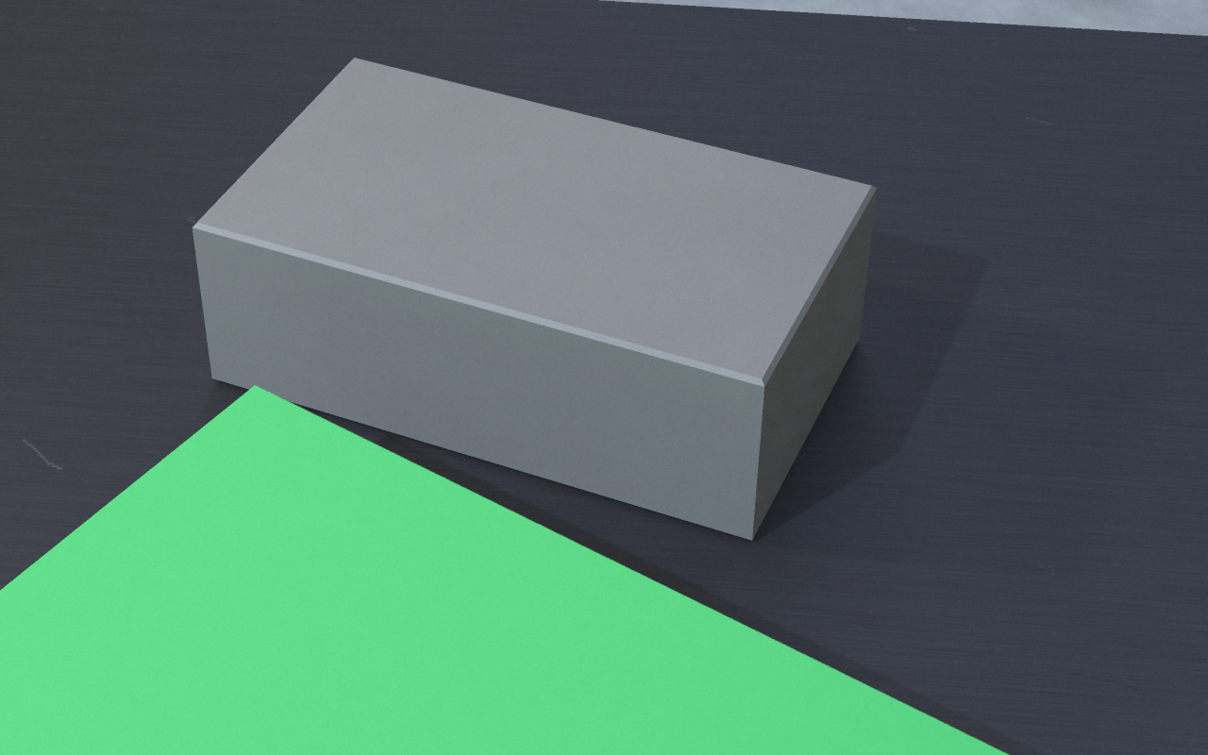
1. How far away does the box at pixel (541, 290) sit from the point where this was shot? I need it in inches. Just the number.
14.5
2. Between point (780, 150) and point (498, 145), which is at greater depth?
point (780, 150)
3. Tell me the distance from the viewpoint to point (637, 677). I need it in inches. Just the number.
12.4
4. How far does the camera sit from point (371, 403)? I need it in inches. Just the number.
15.4
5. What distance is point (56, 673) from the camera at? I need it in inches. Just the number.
12.3
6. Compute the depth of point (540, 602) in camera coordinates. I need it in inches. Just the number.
12.8
